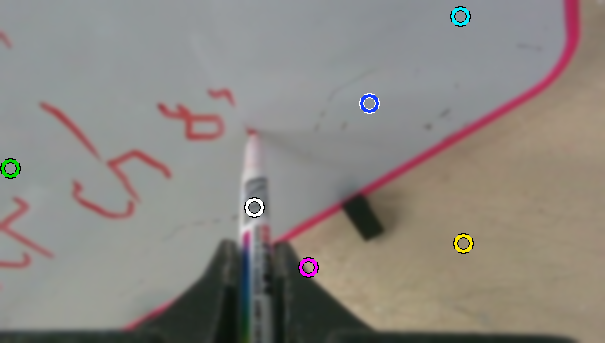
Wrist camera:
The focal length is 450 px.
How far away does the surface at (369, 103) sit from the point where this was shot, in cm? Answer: 20.4 cm
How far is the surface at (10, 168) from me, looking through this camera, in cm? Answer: 17.7 cm
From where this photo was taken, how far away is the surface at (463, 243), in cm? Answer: 25.0 cm
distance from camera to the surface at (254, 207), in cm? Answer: 15.1 cm
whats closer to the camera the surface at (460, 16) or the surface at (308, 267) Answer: the surface at (460, 16)
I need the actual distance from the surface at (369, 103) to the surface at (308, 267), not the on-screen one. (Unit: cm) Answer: 11.5 cm
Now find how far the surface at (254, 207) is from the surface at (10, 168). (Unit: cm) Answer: 11.0 cm
